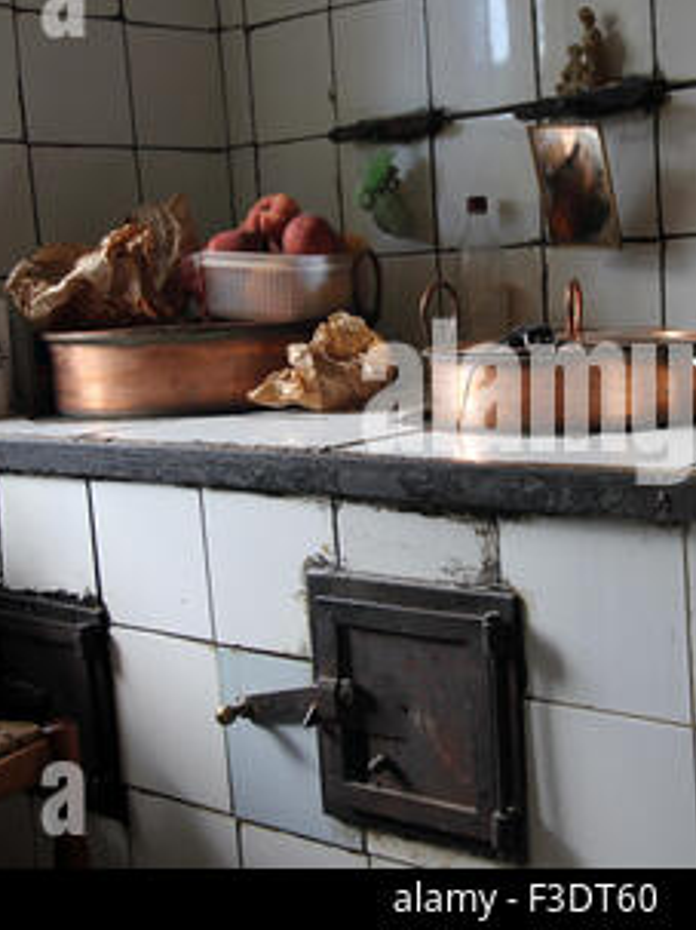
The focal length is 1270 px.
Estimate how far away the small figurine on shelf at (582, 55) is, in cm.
175.1
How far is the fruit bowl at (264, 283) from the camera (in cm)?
179.1
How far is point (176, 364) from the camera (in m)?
1.734
